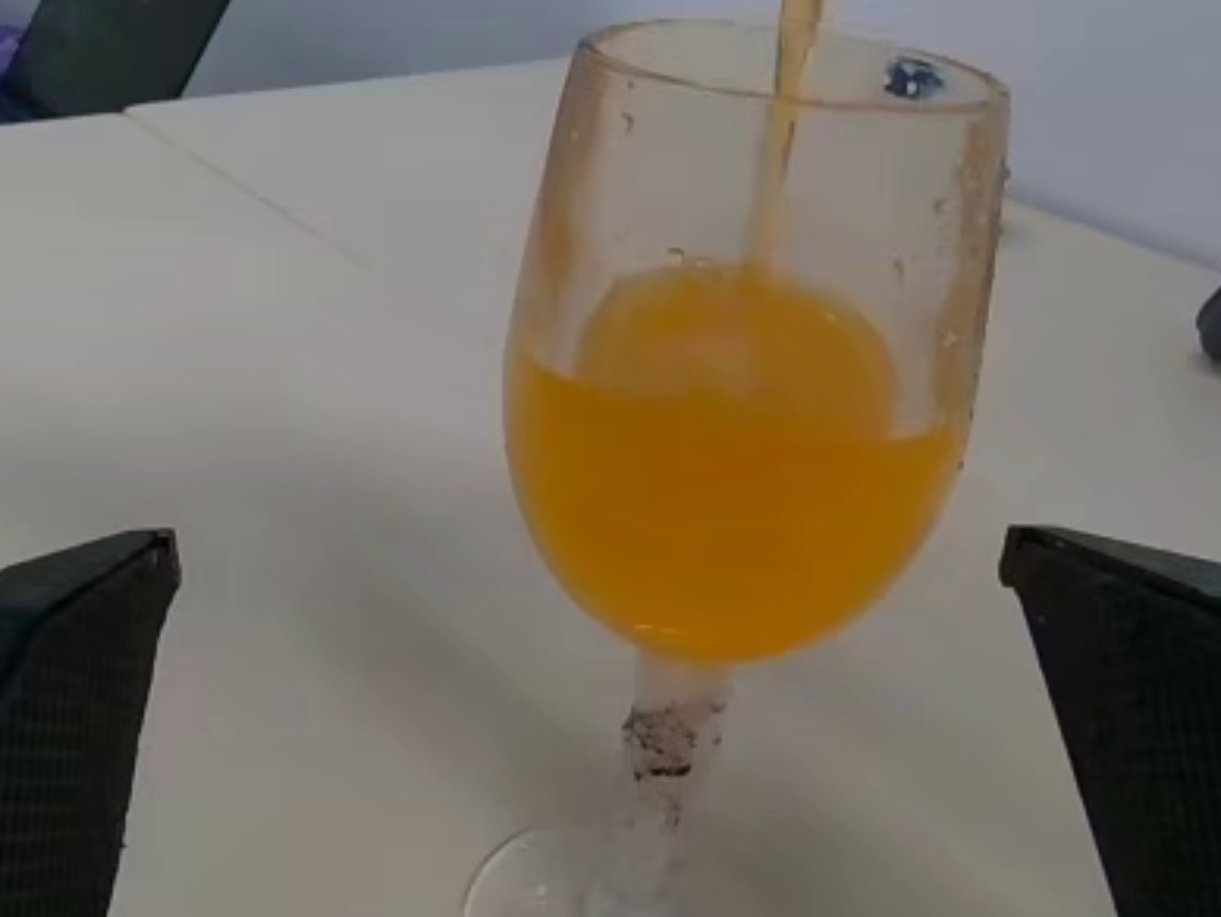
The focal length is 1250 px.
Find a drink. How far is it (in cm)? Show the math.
Pixel: (723, 494)
Edges: (548, 557), (893, 363)
Size in pixels = √((893 − 548)² + (557 − 363)²) = 396 px
True size ≈ 5.7 cm
Distance from the camera = focal length × true size ÷ size in pixels = 1250 × 5.7 ÷ 396 = 18.0 cm
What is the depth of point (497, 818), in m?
0.283
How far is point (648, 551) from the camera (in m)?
0.177
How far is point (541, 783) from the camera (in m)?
0.293
